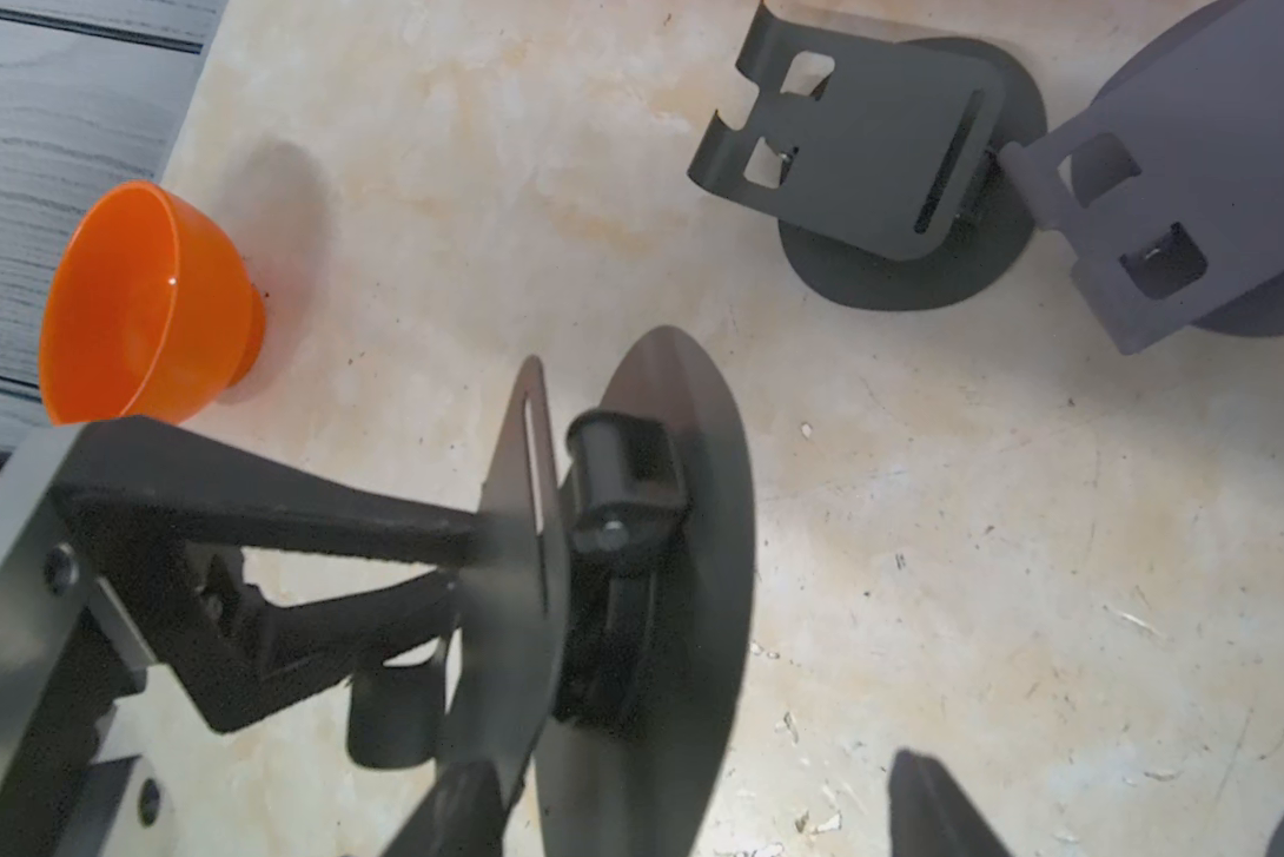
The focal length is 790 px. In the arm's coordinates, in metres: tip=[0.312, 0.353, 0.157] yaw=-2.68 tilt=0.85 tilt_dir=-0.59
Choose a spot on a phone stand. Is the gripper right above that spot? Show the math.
Phone stand: pixel (624, 617)
Where the gripper would land: (724, 767)
Offset right in the picture ~ -0.019 m
Offset up in the picture ~ 0.015 m
Picture right, in the arm's axes = (cos(yaw), sin(yaw)) = (cos(-2.68), sin(-2.68)) = (-0.895, -0.445)
Picture up, in the arm's axes = (-sin(yaw), cos(yaw)) = (0.445, -0.895)
Move = offset right * picture right + offset up * picture up = -0.019 * (-0.895, -0.445) + 0.015 * (0.445, -0.895) = (0.024, -0.005) m
New position = tip + move = (0.312, 0.353) + (0.024, -0.005) = (0.336, 0.348) m
Distance to move = sqrt(0.024**2 + (-0.005)**2) = 0.025 m
Lined up (within 0.02 m)? 0.025 >= 0.02, so no
